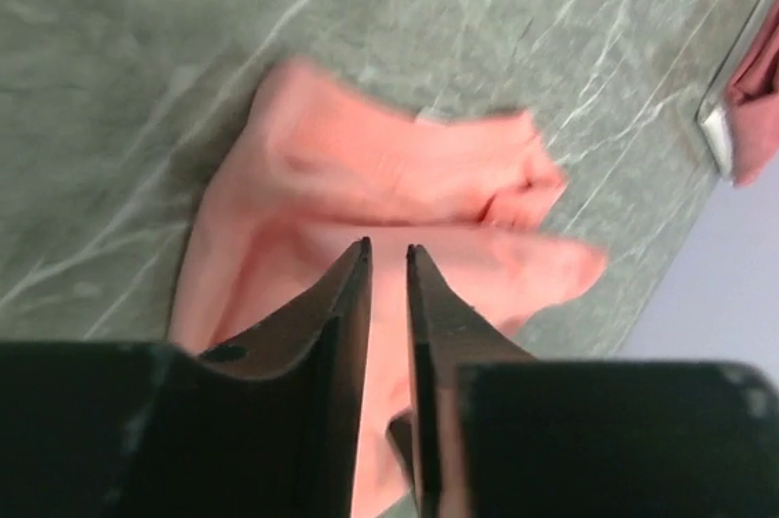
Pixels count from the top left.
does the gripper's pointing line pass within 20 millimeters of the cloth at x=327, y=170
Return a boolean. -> false
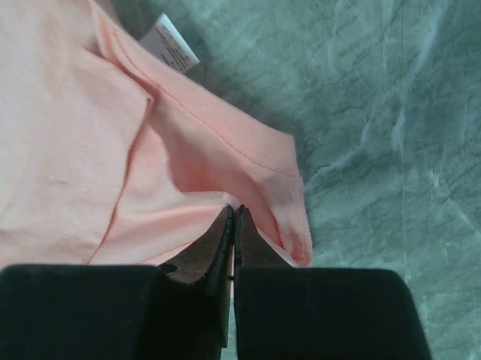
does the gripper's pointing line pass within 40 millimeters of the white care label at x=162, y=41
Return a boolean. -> false
